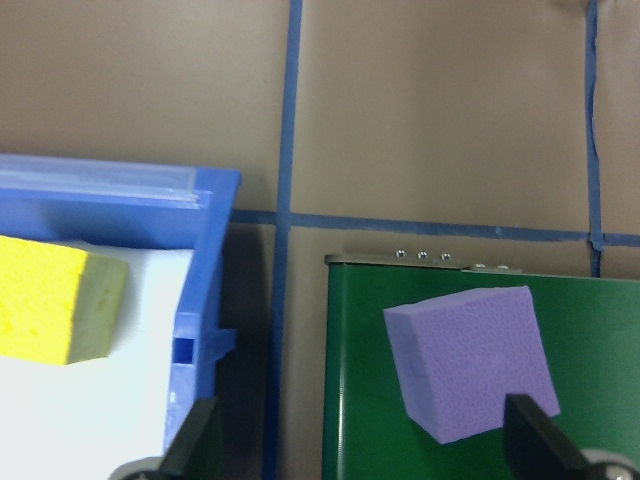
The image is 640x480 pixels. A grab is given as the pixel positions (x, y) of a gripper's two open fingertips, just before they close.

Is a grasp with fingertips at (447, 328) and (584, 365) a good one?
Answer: No

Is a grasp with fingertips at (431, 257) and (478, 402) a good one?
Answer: No

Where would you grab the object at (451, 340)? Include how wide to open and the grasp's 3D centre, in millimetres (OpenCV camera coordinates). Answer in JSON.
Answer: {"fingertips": [[447, 281], [495, 433]], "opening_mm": 86, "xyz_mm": [82, 64, 257]}

